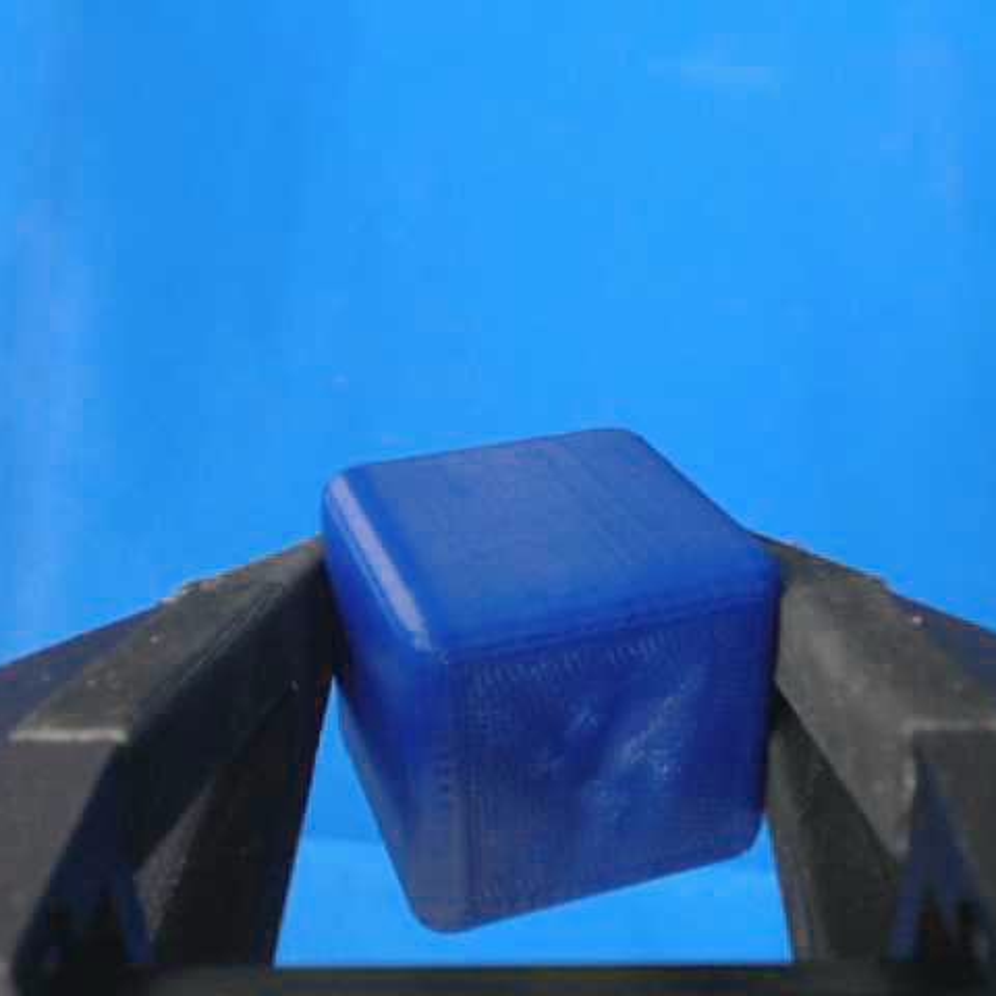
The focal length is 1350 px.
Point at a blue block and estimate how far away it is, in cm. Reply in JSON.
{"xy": [559, 617], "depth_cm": 12.4}
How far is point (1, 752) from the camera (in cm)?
8.8
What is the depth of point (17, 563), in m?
0.314
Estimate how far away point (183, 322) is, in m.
0.340
